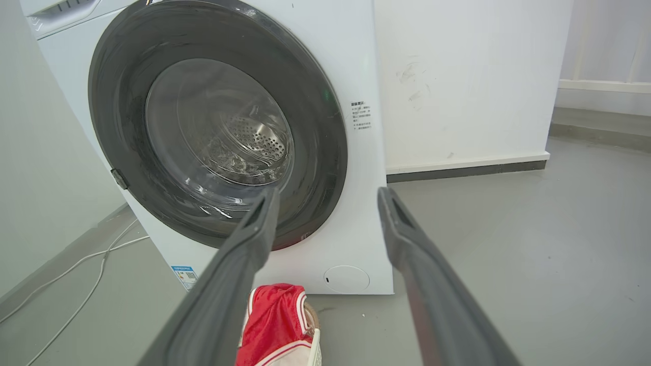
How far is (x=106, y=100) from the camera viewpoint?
0.438 m

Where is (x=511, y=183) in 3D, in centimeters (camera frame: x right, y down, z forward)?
(74.6, 1.4, 97.9)

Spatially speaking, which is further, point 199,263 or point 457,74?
point 457,74

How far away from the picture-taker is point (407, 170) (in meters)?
1.096

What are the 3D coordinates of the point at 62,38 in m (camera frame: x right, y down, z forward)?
(-0.460, -0.251, 0.419)

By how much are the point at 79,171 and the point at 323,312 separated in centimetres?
125.3

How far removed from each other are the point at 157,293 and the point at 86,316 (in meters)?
0.245

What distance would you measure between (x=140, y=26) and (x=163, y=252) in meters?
0.554

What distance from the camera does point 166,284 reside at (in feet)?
2.800

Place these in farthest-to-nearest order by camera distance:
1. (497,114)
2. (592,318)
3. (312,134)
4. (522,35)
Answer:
(497,114) → (522,35) → (592,318) → (312,134)

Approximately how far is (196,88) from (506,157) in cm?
112.9

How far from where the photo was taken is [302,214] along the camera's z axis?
1.624ft

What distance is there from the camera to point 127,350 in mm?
662

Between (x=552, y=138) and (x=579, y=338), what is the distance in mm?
1067

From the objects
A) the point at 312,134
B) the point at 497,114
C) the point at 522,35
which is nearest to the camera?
the point at 312,134

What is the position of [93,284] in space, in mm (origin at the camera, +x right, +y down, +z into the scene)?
(-870, 398, 919)

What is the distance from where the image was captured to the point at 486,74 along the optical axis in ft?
2.863

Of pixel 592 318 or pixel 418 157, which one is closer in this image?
pixel 592 318

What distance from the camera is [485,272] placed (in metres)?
0.676

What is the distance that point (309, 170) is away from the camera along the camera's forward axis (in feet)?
1.491

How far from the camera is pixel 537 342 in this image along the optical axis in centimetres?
50.9

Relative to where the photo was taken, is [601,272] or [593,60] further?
[593,60]

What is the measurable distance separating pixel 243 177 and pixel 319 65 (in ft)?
1.034
